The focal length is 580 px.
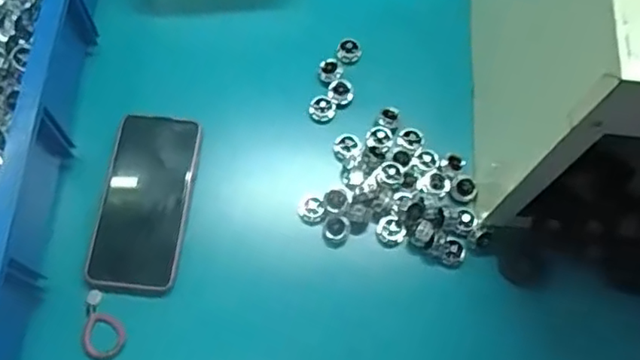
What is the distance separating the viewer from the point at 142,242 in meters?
0.529

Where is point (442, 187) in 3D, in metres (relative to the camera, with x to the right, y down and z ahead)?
(0.120, 0.007, 0.572)

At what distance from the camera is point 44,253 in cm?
53.0

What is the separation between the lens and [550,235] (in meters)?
0.554

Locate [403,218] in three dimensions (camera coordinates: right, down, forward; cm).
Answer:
(7.8, 3.7, 54.8)

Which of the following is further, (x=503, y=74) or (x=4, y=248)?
(x=503, y=74)

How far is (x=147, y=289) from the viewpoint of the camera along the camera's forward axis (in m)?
0.517

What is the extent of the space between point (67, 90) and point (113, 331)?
10.01 inches

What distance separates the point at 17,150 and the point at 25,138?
11 millimetres

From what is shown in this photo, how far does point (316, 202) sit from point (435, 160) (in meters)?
0.130

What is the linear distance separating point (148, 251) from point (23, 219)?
0.119 metres

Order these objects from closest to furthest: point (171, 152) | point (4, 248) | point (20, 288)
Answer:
1. point (4, 248)
2. point (20, 288)
3. point (171, 152)

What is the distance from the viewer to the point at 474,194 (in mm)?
572

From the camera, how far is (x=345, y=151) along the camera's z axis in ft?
1.892

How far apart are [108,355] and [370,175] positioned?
0.938ft

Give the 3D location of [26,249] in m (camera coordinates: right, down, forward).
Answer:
(-0.263, 0.062, 0.522)

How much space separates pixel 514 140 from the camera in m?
0.584

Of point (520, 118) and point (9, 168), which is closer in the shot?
point (9, 168)

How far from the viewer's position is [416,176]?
1.871 feet

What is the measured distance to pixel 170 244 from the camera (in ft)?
1.738

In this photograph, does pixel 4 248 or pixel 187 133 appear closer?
pixel 4 248

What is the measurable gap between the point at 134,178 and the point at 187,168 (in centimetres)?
5.0

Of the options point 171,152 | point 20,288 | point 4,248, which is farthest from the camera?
point 171,152
